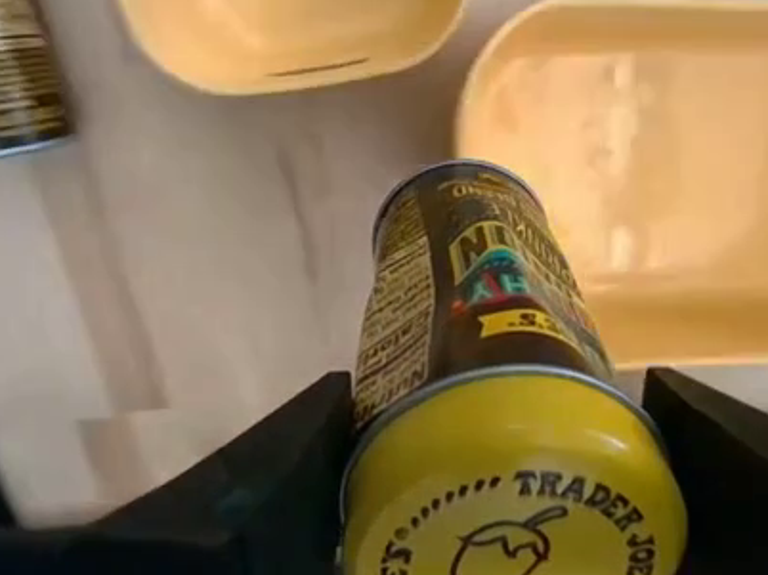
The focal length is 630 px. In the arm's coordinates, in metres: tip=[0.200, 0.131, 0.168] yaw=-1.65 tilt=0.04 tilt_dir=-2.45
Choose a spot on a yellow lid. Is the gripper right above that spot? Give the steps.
Yellow lid: at (516, 507)
Going straight down, the gripper lands at: (504, 398)
Error right in the image ≈ -0.002 m
Error up in the image ≈ 0.005 m, after correcting for the viewing angle (in raw pixels, the point is below the landing spot)
Image right, in the arm's axes = (cos(yaw), sin(yaw)) = (cos(-1.65), sin(-1.65)) = (-0.079, -0.997)
Image up, in the arm's axes = (-sin(yaw), cos(yaw)) = (0.997, -0.079)
Move = error right · image right + error up · image up = -0.002 · (-0.079, -0.997) + 0.005 · (0.997, -0.079) = (0.005, 0.002) m
New position = tip + move = (0.200, 0.131) + (0.005, 0.002) = (0.205, 0.133) m
Length of the move = √(0.005² + 0.002²) = 0.005 m
Lined up (within 0.02 m)? 0.005 < 0.02, so yes
